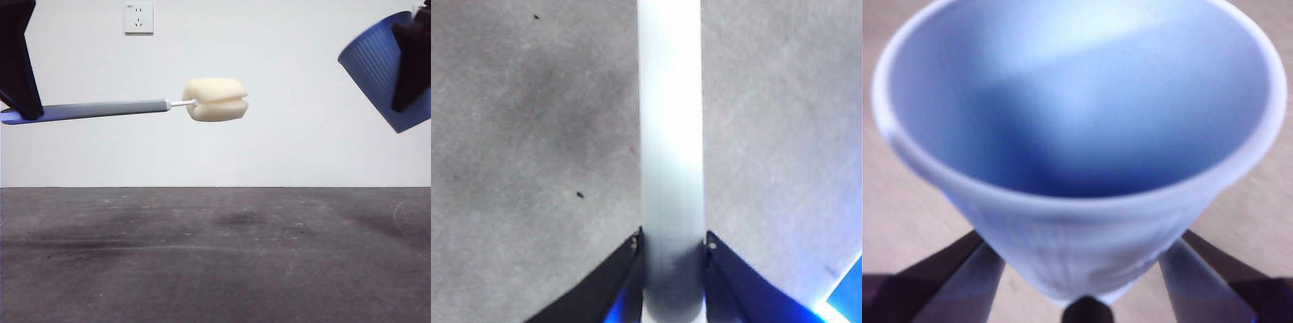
Please tell me the depth of the handle near [668, 119] as seen from the camera. Answer in inches. Answer in a sentence.
In this image, the depth of the handle near [668, 119] is roughly 4.5 inches.

what depth is the spot at [716, 190] at
Answer in inches. Answer in a sentence.
The spot at [716, 190] sits 10.5 inches from the camera.

Tell which is farther away: the spot at [455, 15] or the spot at [782, 282]. Answer in a sentence.
Ranking the spot at [455, 15] and the spot at [782, 282] by depth, the farther comes out as the spot at [455, 15].

Next: depth of the spot at [779, 3] minus depth of the spot at [778, 304]. Answer in inches. Answer in a sentence.
The range offset of the spot at [779, 3] beyond the spot at [778, 304] is 7.6 inches.

Roughly how far is the spot at [782, 282] from the handle near [668, 119] in the actual scene? Answer in inches. Answer in a sentence.
The 3D distance between the spot at [782, 282] and the handle near [668, 119] comes to 7.1 inches.

